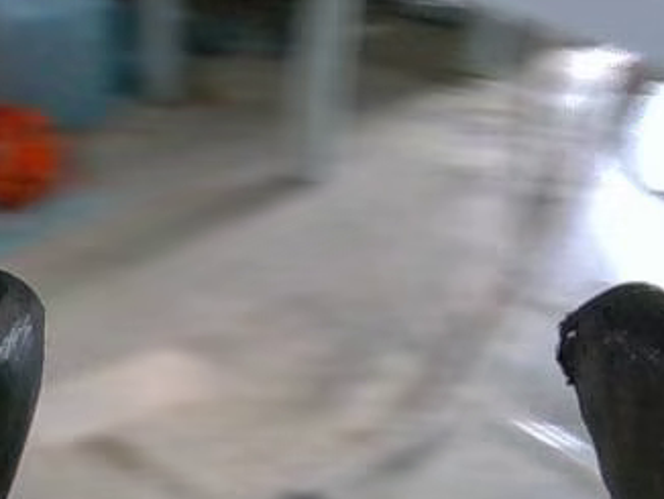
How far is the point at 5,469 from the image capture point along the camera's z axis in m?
0.087

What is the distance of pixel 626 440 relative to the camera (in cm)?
9.2

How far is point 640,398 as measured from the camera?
8.9 cm

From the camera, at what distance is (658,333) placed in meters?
0.089

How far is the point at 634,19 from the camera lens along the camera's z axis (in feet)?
1.512

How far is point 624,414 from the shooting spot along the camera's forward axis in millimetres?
92
